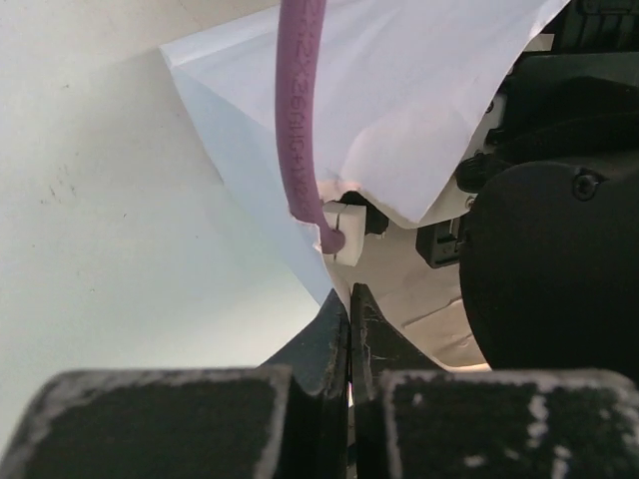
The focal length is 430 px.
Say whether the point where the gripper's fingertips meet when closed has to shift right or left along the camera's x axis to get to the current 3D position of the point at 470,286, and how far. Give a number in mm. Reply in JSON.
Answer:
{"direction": "right", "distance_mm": 25}

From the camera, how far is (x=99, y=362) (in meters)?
0.32

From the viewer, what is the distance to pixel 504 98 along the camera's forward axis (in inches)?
6.14

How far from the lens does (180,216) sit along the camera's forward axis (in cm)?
34.9

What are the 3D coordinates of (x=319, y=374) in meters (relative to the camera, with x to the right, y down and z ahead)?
(0.000, 0.023, 0.074)

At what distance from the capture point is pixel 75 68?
0.36m

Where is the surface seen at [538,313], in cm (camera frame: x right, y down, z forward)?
(4.7, 1.6, 8.7)

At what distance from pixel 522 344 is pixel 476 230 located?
2.8 centimetres

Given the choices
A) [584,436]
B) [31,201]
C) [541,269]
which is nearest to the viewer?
[584,436]

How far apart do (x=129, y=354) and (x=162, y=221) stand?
102mm

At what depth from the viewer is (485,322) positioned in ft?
0.33

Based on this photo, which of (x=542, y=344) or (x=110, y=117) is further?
(x=110, y=117)

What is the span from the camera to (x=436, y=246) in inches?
8.05

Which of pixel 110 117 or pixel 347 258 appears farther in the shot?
pixel 110 117

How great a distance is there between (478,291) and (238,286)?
264mm

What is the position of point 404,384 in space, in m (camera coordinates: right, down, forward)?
(0.007, 0.011, 0.032)

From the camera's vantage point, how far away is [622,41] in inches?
6.69

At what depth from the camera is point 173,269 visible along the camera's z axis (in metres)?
0.34

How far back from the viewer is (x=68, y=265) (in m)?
0.33

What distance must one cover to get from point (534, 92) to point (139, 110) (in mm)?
312

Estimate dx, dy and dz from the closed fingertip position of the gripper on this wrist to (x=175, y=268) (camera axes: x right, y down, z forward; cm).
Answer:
(-12.1, 0.4, 19.1)

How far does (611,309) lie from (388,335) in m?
0.04

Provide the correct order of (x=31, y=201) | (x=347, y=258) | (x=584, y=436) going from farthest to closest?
(x=31, y=201) > (x=347, y=258) > (x=584, y=436)

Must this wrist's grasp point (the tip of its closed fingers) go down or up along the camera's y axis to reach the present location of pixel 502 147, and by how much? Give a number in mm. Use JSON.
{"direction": "up", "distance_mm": 53}

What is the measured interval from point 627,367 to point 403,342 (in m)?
0.04

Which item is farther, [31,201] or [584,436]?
[31,201]

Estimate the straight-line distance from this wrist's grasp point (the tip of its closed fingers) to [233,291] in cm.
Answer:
20.9
